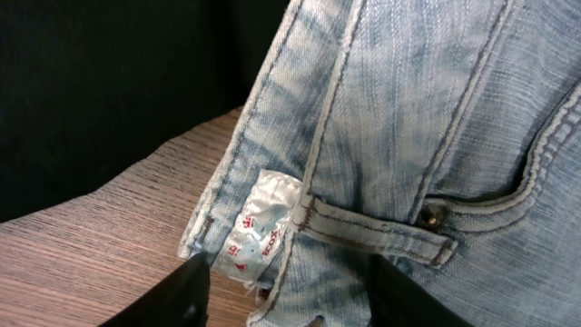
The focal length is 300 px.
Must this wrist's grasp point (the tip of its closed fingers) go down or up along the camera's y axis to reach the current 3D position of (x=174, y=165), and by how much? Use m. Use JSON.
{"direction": "up", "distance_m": 0.033}

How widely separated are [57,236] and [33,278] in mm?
25

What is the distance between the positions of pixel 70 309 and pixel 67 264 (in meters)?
0.024

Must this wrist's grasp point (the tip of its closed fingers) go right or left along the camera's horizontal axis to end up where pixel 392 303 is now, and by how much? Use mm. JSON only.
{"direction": "right", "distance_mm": 26}

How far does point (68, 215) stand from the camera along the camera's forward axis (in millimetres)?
126

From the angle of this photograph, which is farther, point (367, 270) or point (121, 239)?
point (121, 239)

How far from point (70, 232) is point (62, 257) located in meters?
0.013

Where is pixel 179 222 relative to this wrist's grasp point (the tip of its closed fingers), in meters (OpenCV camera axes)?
(-0.048, -0.008, 0.034)

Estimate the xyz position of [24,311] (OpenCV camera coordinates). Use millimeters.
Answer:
(-124, 68, 136)

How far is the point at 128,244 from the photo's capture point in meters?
0.130

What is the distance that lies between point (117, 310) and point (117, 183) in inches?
2.50

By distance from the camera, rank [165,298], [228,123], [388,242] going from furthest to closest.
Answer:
[228,123]
[388,242]
[165,298]

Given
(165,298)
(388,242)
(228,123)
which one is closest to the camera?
(165,298)

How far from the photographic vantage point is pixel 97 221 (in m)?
0.127

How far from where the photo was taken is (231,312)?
142mm

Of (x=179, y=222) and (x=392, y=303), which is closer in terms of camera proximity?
(x=392, y=303)

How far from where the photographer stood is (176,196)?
0.414 ft

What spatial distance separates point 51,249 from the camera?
12.9 cm

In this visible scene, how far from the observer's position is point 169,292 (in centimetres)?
6.8

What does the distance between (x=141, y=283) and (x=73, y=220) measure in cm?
4.1

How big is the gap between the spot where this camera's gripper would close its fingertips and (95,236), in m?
0.092

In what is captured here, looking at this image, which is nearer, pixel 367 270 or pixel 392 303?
pixel 392 303

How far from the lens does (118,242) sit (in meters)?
0.130

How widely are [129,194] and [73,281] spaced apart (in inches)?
2.02

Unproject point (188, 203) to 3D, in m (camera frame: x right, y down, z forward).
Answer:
(-0.045, 0.017, 0.127)

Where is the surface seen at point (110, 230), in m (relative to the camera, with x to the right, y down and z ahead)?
(-0.080, 0.029, 0.128)

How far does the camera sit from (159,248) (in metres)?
0.132
